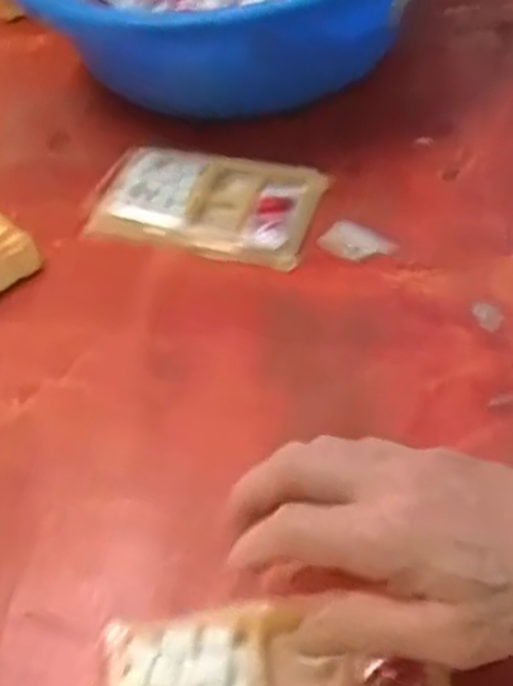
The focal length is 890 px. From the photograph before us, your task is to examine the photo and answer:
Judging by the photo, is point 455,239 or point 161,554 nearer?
point 161,554

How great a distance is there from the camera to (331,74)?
0.589m

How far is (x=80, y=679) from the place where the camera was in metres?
0.400

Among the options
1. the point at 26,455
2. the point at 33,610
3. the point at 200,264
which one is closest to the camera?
the point at 33,610

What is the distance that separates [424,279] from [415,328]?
0.140 feet

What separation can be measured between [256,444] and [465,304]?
0.142 m

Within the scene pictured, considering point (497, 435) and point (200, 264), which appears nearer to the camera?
point (497, 435)

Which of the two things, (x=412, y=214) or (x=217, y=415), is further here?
(x=412, y=214)

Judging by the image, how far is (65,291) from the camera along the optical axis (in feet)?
1.739

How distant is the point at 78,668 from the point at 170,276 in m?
0.216

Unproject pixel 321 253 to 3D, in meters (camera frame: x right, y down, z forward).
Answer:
(0.039, -0.054, 0.536)

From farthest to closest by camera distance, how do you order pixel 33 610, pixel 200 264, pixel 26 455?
pixel 200 264 > pixel 26 455 > pixel 33 610

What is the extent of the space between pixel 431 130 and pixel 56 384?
30.2 cm

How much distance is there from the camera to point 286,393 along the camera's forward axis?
1.549 feet

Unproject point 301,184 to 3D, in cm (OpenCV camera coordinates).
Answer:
(2.9, -10.2, 56.4)

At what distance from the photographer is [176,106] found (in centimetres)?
58.9

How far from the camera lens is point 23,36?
708mm

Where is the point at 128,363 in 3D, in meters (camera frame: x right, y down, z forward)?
(-0.070, 0.010, 0.497)

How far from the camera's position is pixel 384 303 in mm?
493

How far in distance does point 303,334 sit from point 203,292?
0.068 m

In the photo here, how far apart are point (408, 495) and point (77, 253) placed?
294mm

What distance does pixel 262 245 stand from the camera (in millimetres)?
524

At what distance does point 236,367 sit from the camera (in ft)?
1.591
